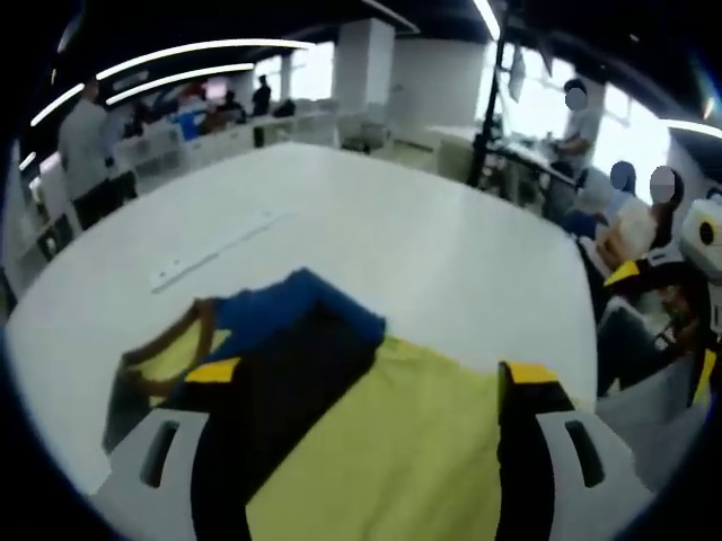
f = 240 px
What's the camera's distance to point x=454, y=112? About 3687 mm from the camera.
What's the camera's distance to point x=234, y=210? About 434 mm from the camera.
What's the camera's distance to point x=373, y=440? About 157 mm from the camera.
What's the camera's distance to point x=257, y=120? About 2078 mm from the camera.
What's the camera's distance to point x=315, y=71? About 3910 mm from the camera.
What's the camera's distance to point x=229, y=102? About 2797 mm from the camera.
